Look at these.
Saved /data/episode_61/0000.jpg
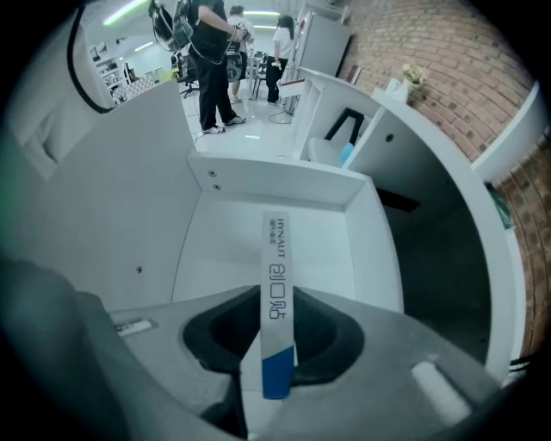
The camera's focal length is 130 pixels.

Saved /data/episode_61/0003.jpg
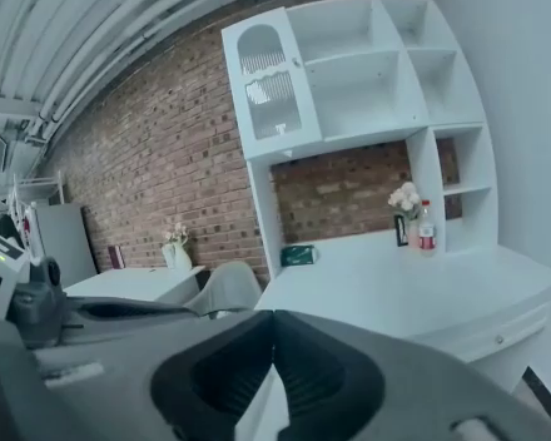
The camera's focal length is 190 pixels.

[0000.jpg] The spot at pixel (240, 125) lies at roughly 143.0cm from the camera.
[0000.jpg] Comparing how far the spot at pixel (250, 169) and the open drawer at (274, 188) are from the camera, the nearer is the spot at pixel (250, 169).
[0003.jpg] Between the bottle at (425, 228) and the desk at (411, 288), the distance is 29.2cm.
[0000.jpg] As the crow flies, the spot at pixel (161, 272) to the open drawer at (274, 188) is 21.0cm.
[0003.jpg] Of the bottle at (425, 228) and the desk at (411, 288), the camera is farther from the bottle.
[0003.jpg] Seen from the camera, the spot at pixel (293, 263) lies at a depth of 91.2cm.
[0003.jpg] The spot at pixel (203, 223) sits 122.0cm from the camera.
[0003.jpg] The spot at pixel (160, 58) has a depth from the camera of 107.5cm.
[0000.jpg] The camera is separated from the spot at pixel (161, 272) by 12.6cm.
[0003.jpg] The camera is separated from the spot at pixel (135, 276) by 124.6cm.
